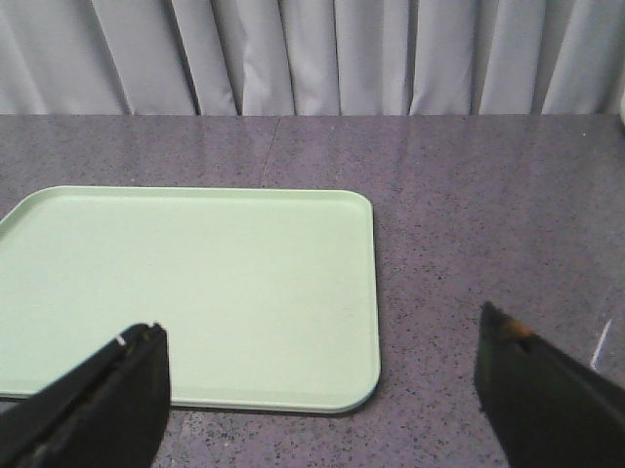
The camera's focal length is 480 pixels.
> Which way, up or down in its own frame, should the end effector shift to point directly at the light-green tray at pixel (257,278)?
Down.
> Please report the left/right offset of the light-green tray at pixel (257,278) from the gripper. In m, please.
0.051 meters left.
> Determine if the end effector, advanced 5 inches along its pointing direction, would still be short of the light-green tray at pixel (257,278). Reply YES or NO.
YES.
